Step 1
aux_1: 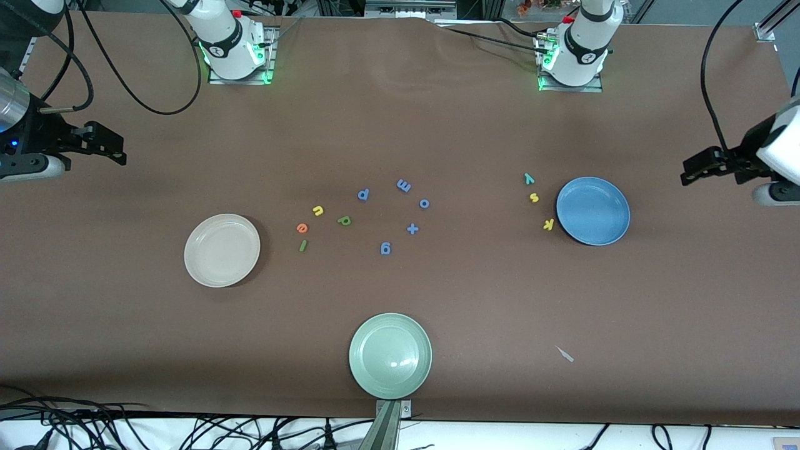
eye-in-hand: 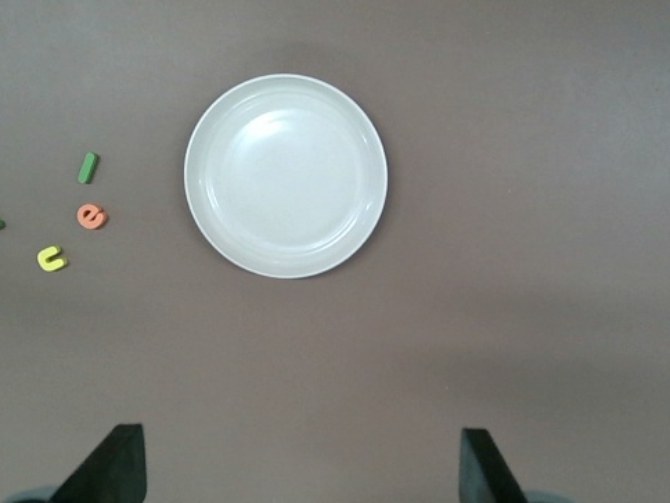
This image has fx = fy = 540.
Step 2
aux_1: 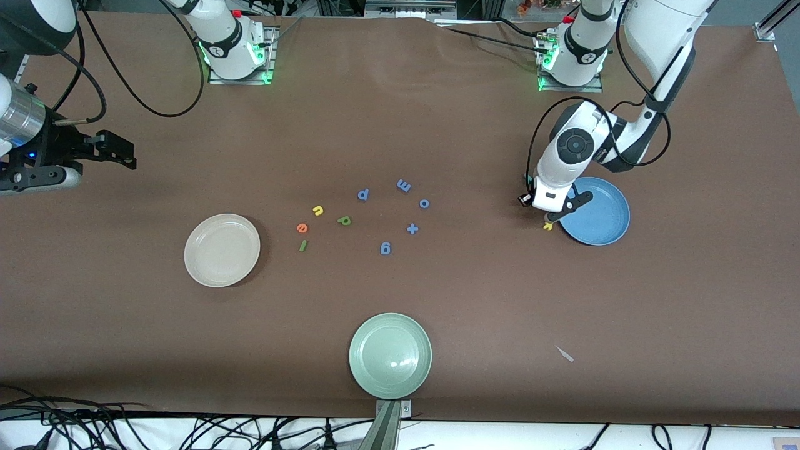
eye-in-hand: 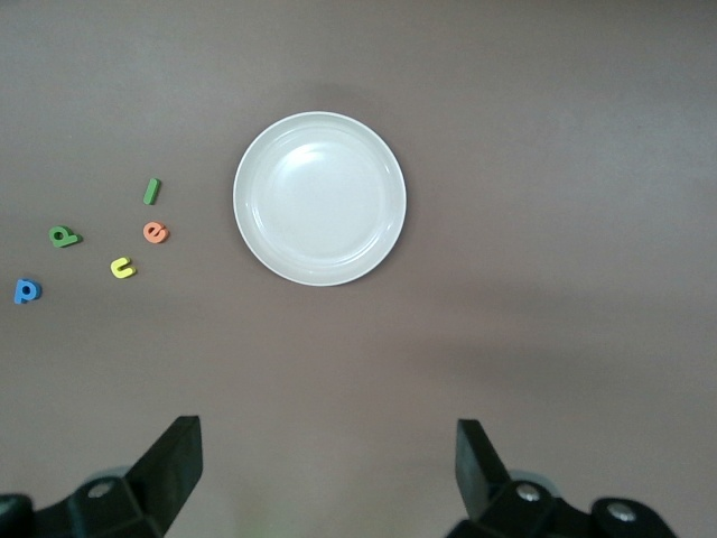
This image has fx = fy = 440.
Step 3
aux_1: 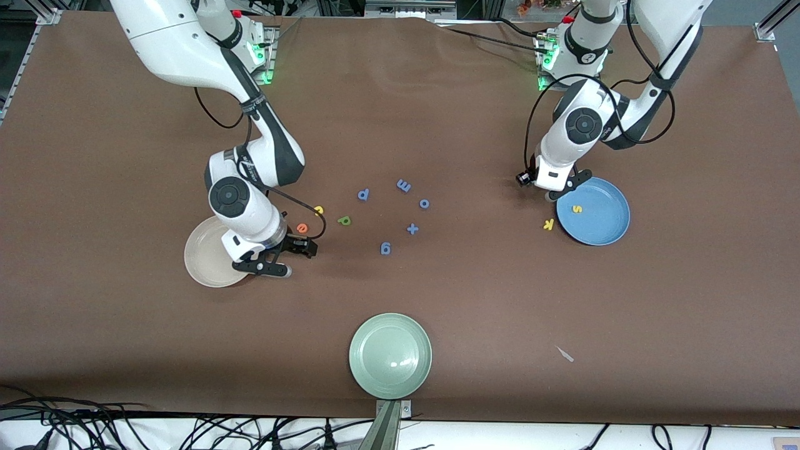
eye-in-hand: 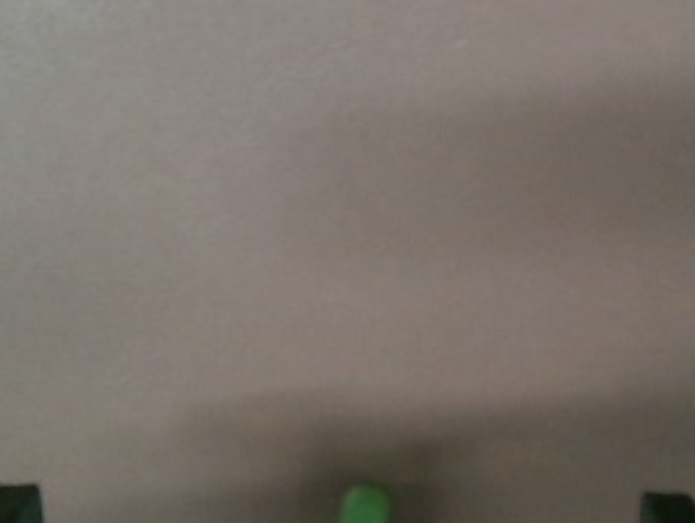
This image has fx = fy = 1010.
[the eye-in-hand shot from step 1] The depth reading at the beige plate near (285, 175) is 21.4 inches.
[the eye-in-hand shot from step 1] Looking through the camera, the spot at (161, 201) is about 21.8 inches away.
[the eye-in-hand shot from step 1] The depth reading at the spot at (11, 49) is 20.8 inches.
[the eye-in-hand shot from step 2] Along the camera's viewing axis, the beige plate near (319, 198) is 20.4 inches out.
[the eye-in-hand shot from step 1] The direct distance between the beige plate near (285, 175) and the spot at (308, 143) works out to 1.5 inches.
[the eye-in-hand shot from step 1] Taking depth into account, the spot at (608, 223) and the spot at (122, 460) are 21.3 inches apart.
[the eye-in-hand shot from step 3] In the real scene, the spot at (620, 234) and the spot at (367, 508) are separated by 2.9 inches, point to point.
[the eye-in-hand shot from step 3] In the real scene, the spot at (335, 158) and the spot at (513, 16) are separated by 1.7 inches, point to point.
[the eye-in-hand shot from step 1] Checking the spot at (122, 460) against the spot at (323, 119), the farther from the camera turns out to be the spot at (323, 119).
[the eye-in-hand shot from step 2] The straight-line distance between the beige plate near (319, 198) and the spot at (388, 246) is 3.9 inches.
